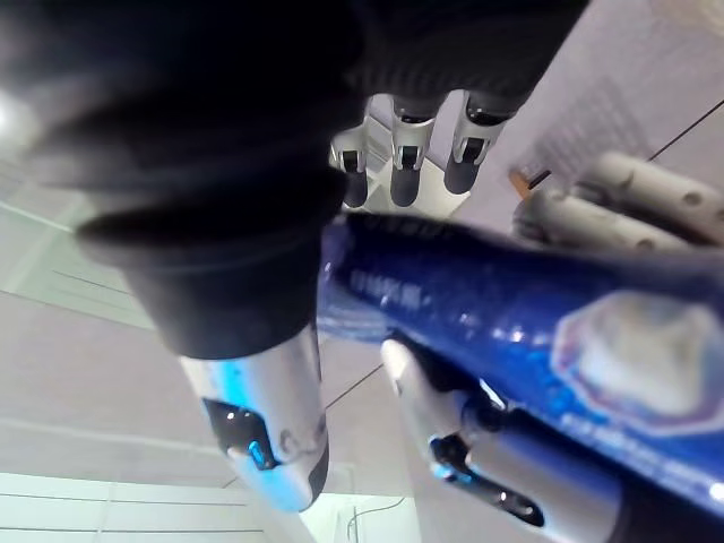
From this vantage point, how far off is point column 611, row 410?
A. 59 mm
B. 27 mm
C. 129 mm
A
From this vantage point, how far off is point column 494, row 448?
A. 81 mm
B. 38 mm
A
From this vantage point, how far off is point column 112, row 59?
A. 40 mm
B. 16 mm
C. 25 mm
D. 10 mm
A
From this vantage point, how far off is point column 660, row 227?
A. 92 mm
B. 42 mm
A
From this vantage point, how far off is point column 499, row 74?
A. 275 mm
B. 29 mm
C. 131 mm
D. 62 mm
D
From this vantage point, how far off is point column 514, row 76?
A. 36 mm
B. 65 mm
B
